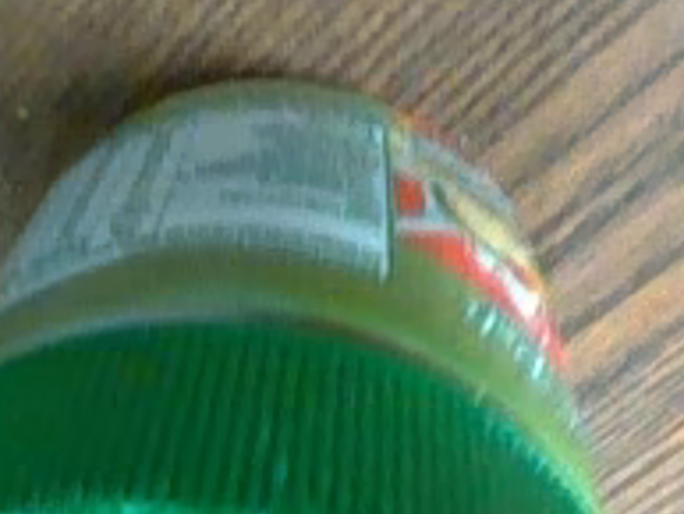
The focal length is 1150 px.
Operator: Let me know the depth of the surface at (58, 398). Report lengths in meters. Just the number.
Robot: 0.078
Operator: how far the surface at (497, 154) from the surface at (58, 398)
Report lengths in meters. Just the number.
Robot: 0.081
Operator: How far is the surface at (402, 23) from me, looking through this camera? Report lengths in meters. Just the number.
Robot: 0.139
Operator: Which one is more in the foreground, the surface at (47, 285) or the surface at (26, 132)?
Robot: surface at (47, 285)
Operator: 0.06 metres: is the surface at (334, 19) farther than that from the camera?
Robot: Yes
